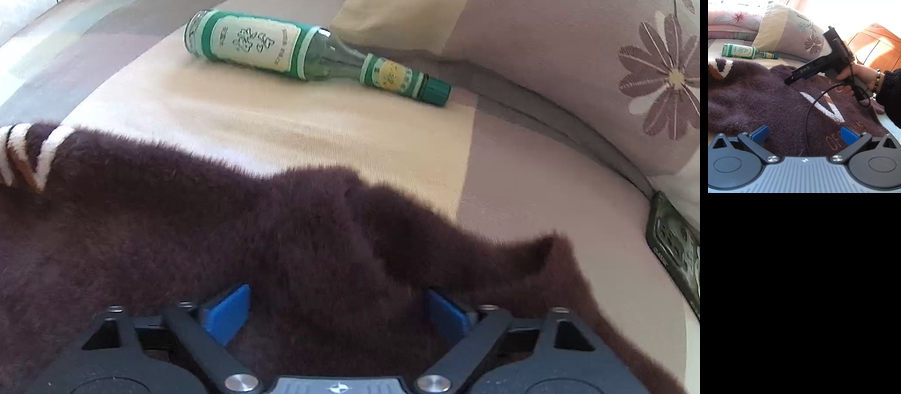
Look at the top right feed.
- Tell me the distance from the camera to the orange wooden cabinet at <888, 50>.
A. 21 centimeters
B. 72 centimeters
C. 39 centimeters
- B
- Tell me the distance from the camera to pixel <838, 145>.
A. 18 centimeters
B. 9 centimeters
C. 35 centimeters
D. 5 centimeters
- A
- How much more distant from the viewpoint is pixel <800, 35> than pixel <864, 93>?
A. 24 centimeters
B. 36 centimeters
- A
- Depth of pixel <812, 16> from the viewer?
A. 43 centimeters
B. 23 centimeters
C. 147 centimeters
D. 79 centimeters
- C
